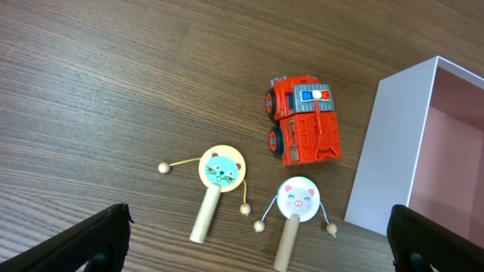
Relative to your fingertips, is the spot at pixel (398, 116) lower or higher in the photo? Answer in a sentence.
In the photo, the spot at pixel (398, 116) appears higher than the fingertips.

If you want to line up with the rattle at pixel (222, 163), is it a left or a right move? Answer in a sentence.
To grasp the rattle at pixel (222, 163), the jaws have to slide left.

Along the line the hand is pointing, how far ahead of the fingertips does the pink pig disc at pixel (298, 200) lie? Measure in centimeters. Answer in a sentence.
Depth-wise, along the approach, the pink pig disc at pixel (298, 200) lies in front of the fingers by 16.3 cm.

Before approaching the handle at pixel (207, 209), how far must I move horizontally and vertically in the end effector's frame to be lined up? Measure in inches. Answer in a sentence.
The sideways and vertical offset from the gripper's axis to the handle at pixel (207, 209) is 2.1 in to the left and 5.0 in down.

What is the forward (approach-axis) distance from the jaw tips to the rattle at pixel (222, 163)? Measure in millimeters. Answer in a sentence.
The rattle at pixel (222, 163) lies ahead of the gripper tips, along the gripper axis, by 170 mm.

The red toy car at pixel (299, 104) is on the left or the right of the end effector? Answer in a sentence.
Compared with the jaws, the red toy car at pixel (299, 104) is off to the right.

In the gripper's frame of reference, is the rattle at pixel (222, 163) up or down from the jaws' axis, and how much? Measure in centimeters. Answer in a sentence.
The up/down move of the end effector in its own frame that lines it up with the rattle at pixel (222, 163) is 9.4 cm down.

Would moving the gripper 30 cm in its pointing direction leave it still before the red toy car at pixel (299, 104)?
no

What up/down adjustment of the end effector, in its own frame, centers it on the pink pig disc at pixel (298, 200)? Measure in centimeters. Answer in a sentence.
The up/down offset of the pink pig disc at pixel (298, 200) from the tool axis, in the tool frame, is 13.9 cm down.

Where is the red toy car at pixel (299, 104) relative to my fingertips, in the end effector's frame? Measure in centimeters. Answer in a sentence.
Using the gripper's own axes, the move from the fingertips to the red toy car at pixel (299, 104) is 3.8 cm to the right, 2.6 cm down and 16.9 cm forward.

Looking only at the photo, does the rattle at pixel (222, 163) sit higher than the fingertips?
Yes.

